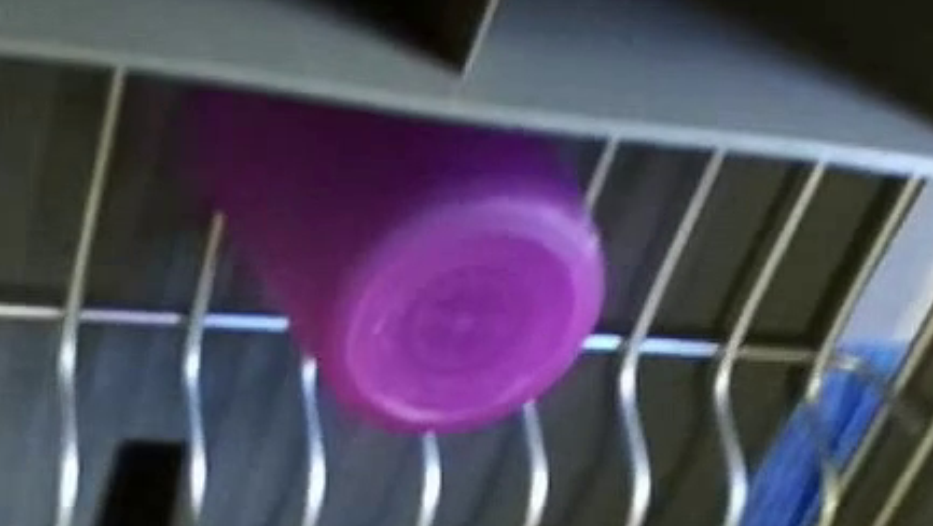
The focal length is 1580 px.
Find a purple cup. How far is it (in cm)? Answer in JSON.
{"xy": [412, 233], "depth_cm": 27.1}
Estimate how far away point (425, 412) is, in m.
0.293
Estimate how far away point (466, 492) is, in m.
0.452
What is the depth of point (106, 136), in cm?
35.2
